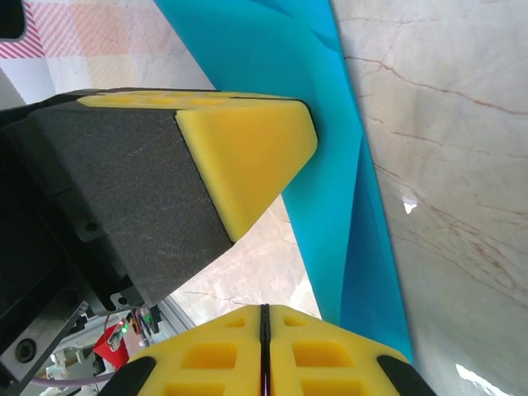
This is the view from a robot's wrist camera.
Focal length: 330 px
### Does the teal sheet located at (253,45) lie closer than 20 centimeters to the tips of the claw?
Yes

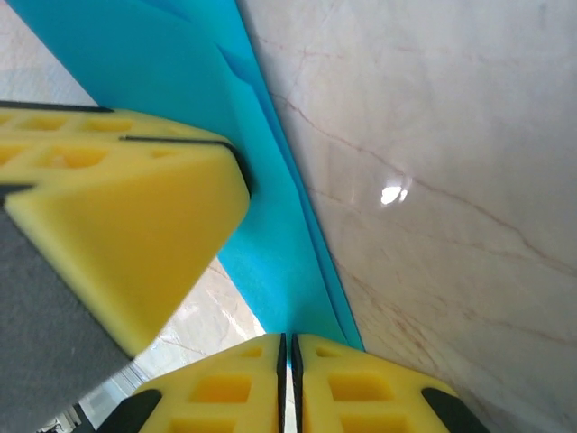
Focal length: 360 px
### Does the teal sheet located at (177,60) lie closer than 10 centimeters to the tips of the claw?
Yes

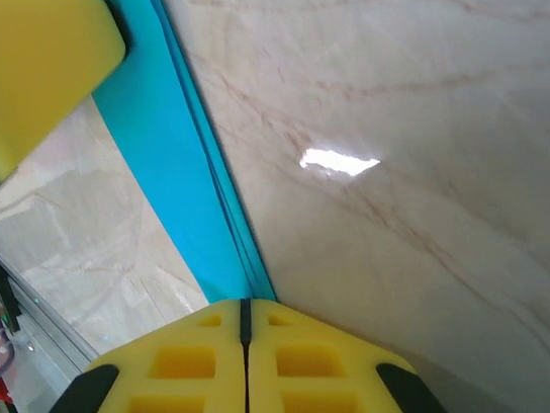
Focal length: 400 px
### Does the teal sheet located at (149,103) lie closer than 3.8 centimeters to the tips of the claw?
No

